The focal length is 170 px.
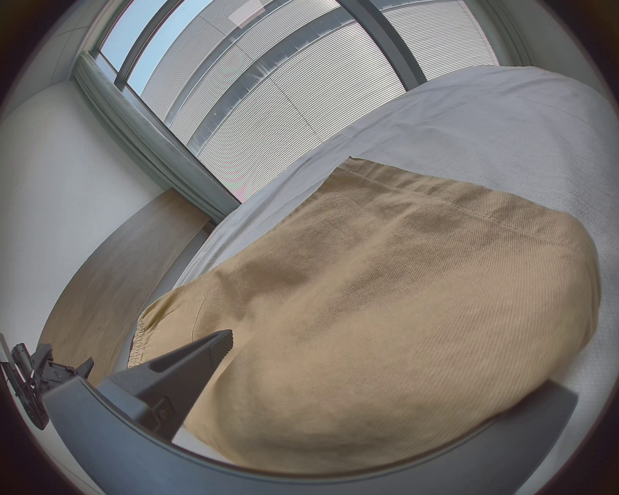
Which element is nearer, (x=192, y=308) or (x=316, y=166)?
(x=192, y=308)

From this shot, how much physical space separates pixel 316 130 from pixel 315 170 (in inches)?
27.01

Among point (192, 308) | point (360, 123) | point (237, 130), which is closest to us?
point (192, 308)

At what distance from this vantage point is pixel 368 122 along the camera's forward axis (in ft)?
1.46

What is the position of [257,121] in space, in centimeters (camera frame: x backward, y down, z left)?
(-81.6, -74.0, 30.1)

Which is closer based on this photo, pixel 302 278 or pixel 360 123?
pixel 302 278

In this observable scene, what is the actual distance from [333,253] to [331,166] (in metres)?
0.25

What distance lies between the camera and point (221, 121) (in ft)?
2.66

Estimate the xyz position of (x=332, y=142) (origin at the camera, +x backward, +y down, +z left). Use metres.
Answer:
(-0.535, -0.375, -0.084)

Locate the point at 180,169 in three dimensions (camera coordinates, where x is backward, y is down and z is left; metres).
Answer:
(-0.869, -0.509, 0.848)

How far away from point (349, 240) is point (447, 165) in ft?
0.37

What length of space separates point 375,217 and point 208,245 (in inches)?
34.71

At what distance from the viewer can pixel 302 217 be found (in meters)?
0.17

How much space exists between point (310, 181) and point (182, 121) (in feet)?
3.96

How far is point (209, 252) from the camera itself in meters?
0.57

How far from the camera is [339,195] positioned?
161 mm

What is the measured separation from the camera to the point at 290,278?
0.443 ft

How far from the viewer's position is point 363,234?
118 mm

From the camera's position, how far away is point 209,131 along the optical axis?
841 millimetres

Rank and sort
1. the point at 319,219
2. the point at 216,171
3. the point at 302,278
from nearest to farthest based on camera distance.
the point at 302,278 → the point at 319,219 → the point at 216,171

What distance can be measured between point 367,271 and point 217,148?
1231 mm

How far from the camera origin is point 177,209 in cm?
96.3

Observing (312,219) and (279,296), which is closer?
(279,296)
